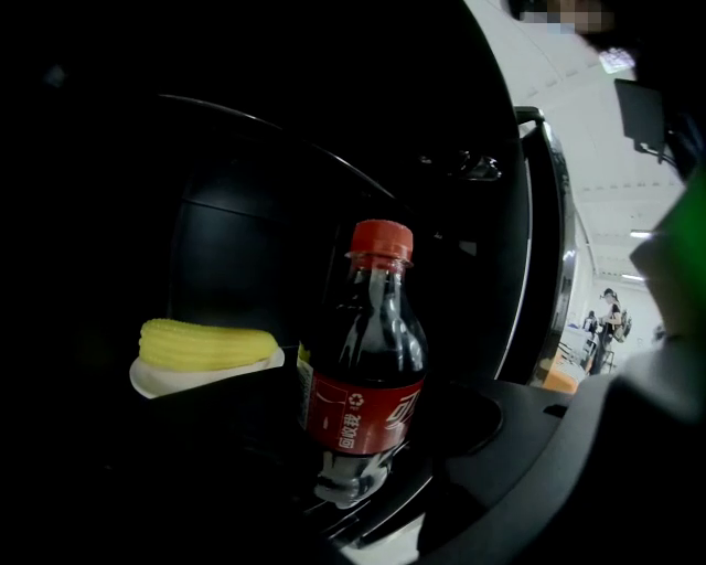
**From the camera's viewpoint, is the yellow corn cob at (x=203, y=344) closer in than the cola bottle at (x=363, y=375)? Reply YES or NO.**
NO

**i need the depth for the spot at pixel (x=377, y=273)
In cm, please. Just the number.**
7.2

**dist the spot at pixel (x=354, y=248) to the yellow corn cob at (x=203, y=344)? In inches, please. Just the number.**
7.5

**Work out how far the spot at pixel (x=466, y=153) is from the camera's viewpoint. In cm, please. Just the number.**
12.1

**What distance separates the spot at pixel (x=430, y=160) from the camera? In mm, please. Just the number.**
147

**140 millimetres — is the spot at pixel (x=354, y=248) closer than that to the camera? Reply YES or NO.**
YES

